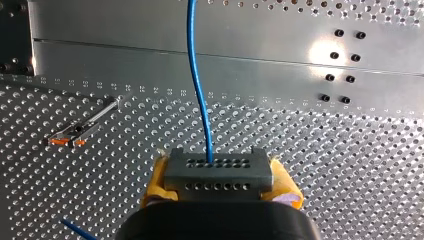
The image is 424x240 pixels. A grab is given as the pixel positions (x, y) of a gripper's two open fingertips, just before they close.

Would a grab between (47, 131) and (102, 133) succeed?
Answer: Yes

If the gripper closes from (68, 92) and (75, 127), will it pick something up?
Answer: No

